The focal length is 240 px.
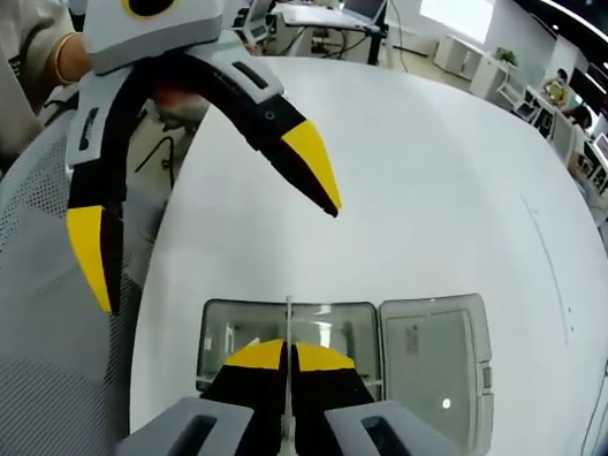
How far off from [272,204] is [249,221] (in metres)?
0.032

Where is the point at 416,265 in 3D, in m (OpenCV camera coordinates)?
(0.115, 0.037, 0.227)

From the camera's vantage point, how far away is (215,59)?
0.107 metres

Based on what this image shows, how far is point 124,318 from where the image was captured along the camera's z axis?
0.627ft

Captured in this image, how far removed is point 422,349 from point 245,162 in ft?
0.895

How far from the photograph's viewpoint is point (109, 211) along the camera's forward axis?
0.262 feet

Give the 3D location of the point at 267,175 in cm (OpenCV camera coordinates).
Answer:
(-4.2, -6.1, 27.7)

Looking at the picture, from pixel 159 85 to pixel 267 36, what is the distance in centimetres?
280.0

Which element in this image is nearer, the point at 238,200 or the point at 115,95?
the point at 115,95

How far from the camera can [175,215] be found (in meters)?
0.237

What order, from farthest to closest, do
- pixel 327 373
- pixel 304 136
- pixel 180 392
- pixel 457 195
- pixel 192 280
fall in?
pixel 457 195 > pixel 192 280 > pixel 180 392 > pixel 304 136 > pixel 327 373

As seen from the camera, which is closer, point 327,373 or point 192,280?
point 327,373

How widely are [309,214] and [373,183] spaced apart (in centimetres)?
9.5

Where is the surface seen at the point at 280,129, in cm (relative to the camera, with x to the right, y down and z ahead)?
(-1.1, -4.8, 11.2)

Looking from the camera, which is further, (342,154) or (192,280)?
(342,154)

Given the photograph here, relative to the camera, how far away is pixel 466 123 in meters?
0.432

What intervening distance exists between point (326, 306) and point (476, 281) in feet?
0.633

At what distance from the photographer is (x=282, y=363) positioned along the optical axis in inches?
3.35

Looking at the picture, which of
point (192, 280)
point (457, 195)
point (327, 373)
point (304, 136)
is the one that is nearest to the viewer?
point (327, 373)

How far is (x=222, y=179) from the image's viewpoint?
0.270 meters

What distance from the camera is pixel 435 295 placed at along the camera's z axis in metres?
0.210

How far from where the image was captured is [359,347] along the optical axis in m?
0.169

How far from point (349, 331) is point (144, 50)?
0.242 m
